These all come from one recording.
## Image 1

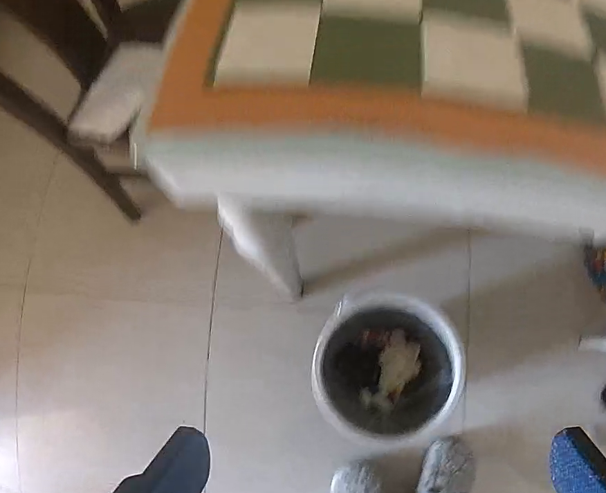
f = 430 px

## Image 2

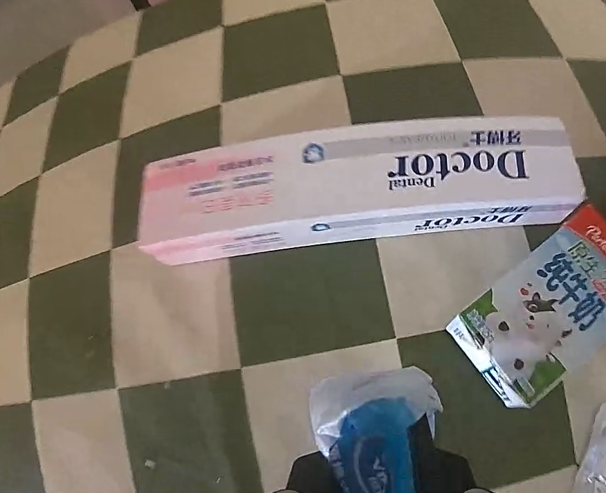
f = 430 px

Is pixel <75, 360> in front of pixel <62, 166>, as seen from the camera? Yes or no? Yes
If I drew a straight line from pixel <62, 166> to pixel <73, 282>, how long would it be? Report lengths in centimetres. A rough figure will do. Approx. 13 cm
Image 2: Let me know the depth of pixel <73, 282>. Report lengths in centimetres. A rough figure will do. Approx. 34 cm
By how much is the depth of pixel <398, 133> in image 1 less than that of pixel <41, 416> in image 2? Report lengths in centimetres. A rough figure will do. 6 cm
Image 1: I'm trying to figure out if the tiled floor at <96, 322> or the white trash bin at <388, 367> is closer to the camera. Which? The white trash bin
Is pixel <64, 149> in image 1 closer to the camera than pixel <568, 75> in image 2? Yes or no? No
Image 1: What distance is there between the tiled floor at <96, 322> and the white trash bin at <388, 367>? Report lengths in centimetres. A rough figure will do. Approx. 73 cm
